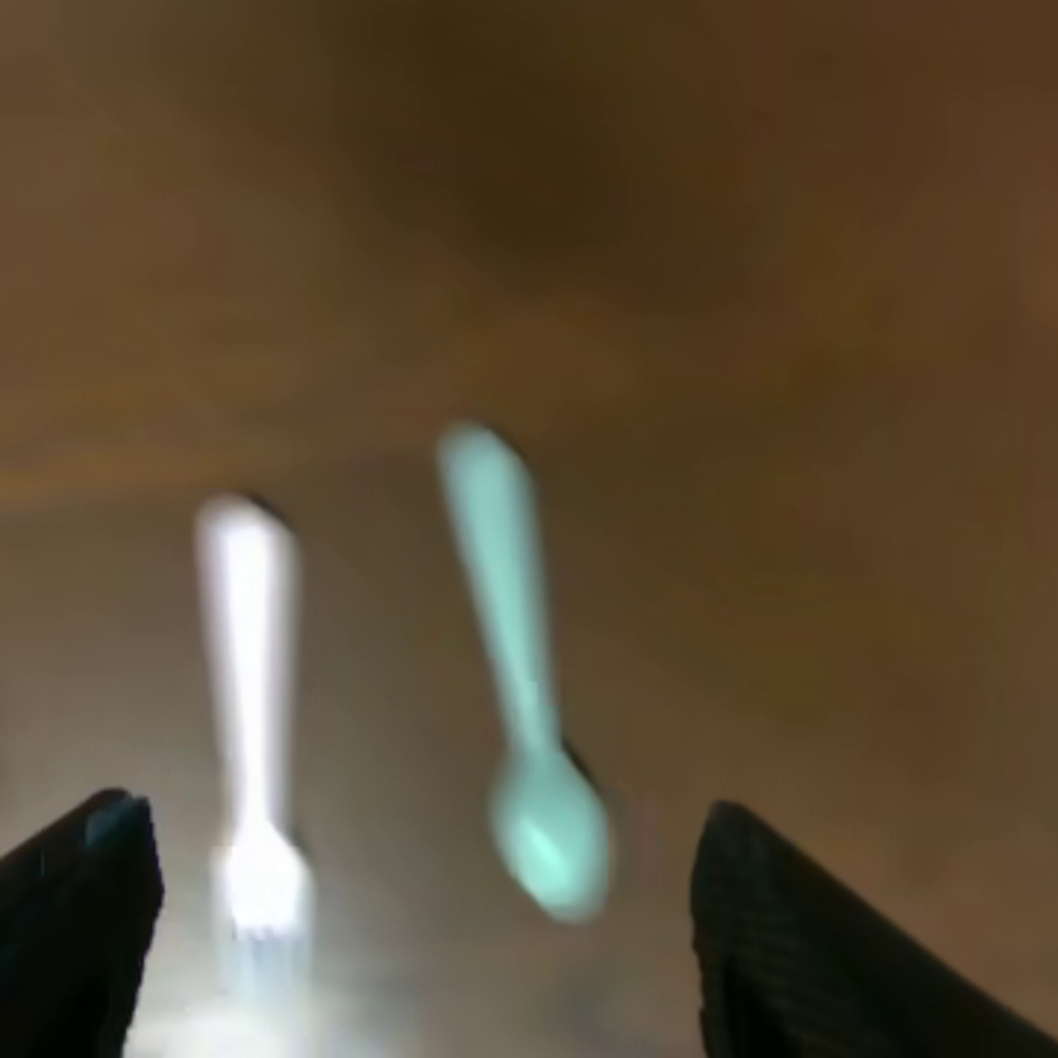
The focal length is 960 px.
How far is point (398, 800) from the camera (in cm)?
31.9
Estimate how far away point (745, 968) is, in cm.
8.0
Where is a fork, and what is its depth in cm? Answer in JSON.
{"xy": [251, 706], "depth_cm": 31.5}
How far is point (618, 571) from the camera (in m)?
0.32
